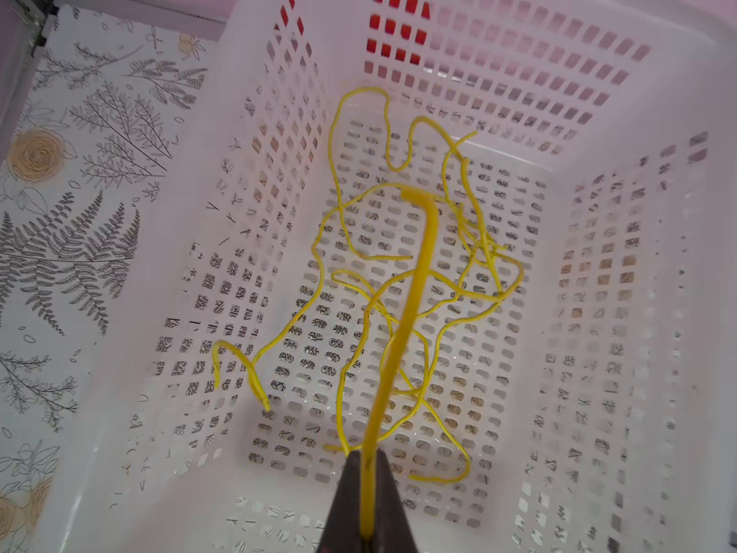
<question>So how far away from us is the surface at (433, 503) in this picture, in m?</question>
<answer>0.211 m.</answer>
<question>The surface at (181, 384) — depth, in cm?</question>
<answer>15.3 cm.</answer>
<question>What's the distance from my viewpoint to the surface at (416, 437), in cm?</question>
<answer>21.7 cm.</answer>
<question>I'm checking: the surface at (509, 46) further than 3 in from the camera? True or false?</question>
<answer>True.</answer>
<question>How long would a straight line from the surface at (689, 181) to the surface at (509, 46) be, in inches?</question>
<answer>5.0 in.</answer>
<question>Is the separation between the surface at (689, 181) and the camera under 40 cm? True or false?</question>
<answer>True.</answer>
